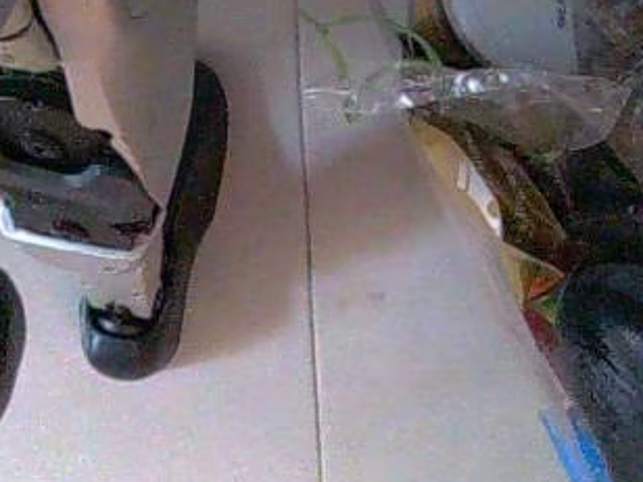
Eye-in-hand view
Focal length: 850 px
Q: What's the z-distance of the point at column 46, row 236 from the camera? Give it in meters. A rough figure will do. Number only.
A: 0.35
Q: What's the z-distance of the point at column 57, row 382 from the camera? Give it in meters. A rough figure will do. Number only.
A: 0.56
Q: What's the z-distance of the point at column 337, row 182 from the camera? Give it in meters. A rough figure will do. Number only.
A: 0.57
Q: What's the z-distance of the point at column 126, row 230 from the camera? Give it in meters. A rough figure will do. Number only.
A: 0.34
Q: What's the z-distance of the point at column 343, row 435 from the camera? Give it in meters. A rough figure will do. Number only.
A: 0.56
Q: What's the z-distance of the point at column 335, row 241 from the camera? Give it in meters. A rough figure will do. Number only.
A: 0.57
